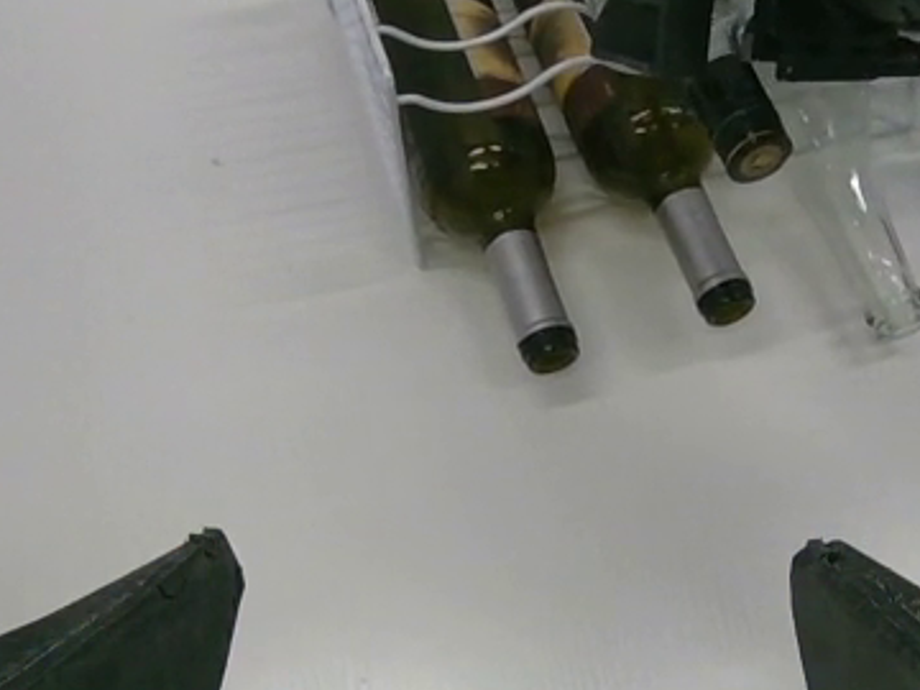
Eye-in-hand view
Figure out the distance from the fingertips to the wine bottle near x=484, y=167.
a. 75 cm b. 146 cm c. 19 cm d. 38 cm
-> d
